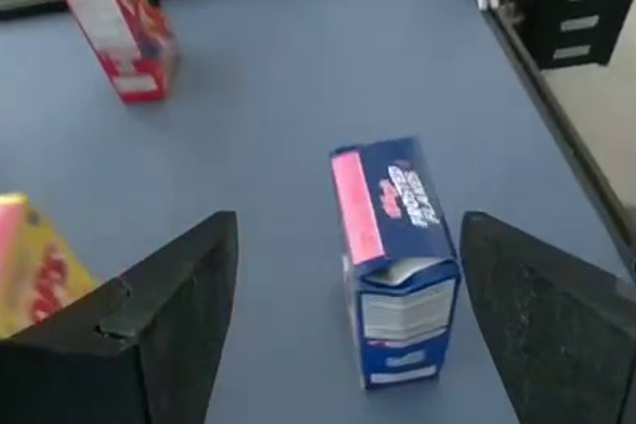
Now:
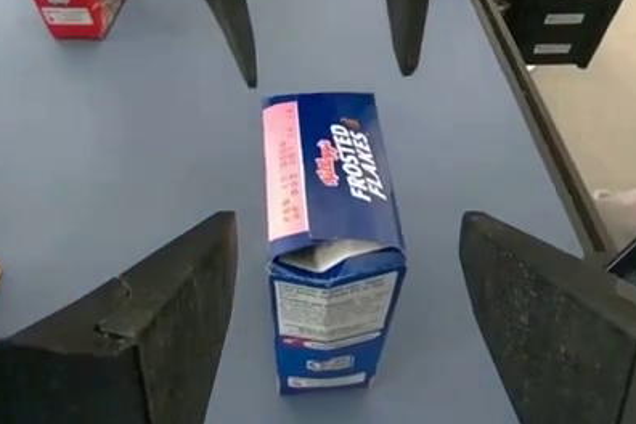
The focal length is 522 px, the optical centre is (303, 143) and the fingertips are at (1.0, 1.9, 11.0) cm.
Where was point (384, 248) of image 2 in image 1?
[442, 261]
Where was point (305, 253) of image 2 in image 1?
[382, 271]
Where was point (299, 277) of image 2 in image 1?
[380, 289]
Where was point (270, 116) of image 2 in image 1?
[338, 164]
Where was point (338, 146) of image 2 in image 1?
[396, 185]
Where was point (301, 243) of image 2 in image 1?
[379, 264]
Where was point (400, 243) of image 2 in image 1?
[454, 256]
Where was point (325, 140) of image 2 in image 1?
[385, 180]
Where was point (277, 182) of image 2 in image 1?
[352, 217]
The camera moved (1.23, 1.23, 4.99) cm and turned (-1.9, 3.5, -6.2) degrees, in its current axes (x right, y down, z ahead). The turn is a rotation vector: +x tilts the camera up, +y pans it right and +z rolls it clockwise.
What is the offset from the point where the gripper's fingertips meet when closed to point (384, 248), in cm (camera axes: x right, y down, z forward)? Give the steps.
In image 1: (442, 261)
Lens distortion: small, but the point shifts too little to triangulate reliably
Depth by eye ≈ 14.8 cm
Right of the camera = (x - centre x) * depth / focal length = (384 - 303) * 14.8 / 522 = 2.3 cm
Down from the camera = (y - centre y) * depth / focal length = (248 - 143) * 14.8 / 522 = 3.0 cm
Offset = (right, down, depth) - fingertips = (2.3, 3.0, 14.8) - (1.0, 1.9, 11.0) = (1.3, 1.1, 3.8) cm
Would closing now pinch that exact spot? no
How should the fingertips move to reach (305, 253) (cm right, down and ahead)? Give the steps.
In image 1: (382, 271)
Lens distortion: small
Without the rotation = (382, 271) rotated by (1.9, -3.5, 6.2) degrees = (336, 258)
Shift in x = 336 - 305 = 31 px
Pixels from centre = 336 - 303 = 33 px
Depth = (focal length * move right - pixels from centre * move ahead) / shift = (522 * 1.23 - 33 * 4.99) / 31 = (642.06 - 164.67) / 31 = 477.39 / 31 = 15.4 cm
Right of the camera = (x - centre x) * depth / focal length = (305 - 303) * 15.4 / 522 = 0.1 cm
Down from the camera = (y - centre y) * depth / focal length = (253 - 143) * 15.4 / 522 = 3.2 cm
Offset = (right, down, depth) - fingertips = (0.1, 3.2, 15.4) - (1.0, 1.9, 11.0) = (-0.9, 1.3, 4.4) cm
Would closing now pinch that exact spot? no
